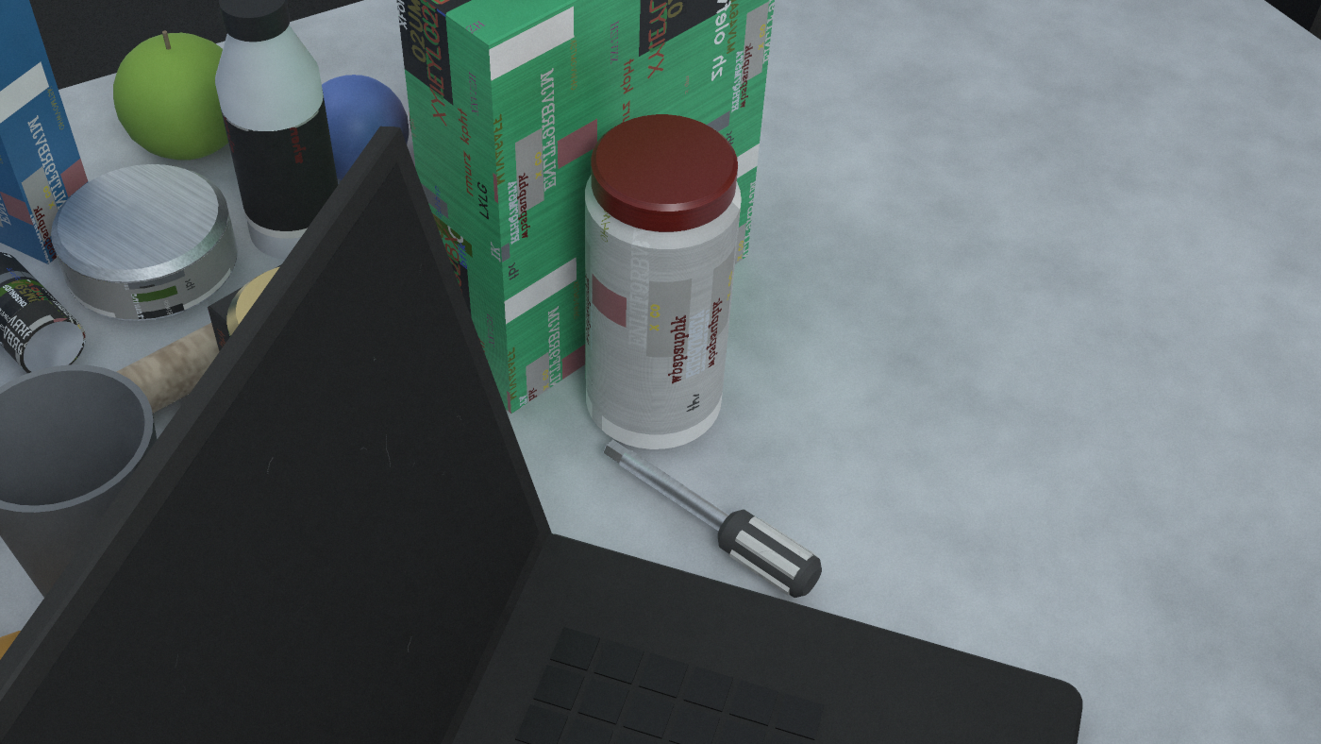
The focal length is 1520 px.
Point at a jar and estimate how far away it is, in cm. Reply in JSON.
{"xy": [659, 279], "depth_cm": 61.8}
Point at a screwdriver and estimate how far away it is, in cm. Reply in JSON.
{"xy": [734, 530], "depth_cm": 65.5}
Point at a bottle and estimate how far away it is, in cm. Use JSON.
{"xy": [274, 123], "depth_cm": 71.8}
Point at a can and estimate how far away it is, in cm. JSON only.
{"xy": [144, 242], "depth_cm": 73.8}
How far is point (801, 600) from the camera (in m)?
0.66
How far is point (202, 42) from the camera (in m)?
0.81
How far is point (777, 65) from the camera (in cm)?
90.7
